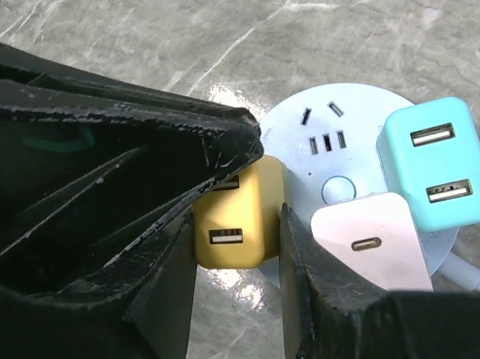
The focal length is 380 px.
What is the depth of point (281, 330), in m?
0.183
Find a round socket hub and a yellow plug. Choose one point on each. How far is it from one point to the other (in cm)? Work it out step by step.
Round socket hub: pixel (341, 120), depth ≈ 17.3 cm
Yellow plug: pixel (234, 217), depth ≈ 12.5 cm
Offset in the image plane ≈ 6.0 cm
Depth offset = 17.3 − 12.5 = 4.8 cm
Distance = √(offset in the image plane² + depth offset²) = √(6.0² + 4.8²) = 7.7 cm
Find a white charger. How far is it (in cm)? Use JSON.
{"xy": [370, 237], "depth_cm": 9.5}
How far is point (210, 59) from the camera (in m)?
0.204
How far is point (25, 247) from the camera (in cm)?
9.3
